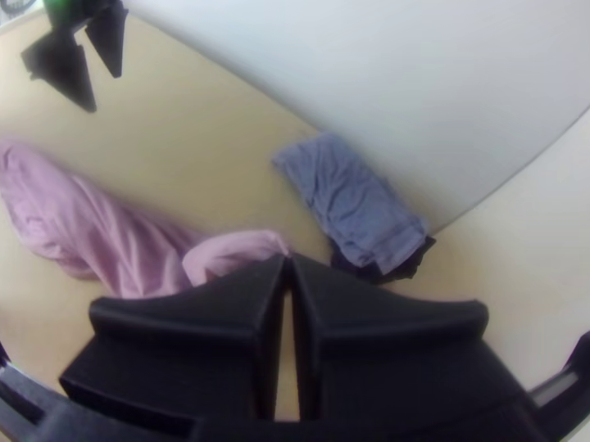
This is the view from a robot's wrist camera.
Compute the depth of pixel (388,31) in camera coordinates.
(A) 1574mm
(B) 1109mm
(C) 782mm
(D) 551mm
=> D
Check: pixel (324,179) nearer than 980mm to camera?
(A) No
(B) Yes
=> B
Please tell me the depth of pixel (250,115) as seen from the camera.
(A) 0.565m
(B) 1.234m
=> A
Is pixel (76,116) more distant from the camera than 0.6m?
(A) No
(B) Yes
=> A
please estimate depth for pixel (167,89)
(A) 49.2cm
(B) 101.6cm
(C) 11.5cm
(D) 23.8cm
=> A
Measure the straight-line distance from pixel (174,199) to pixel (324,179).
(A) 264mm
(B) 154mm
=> A
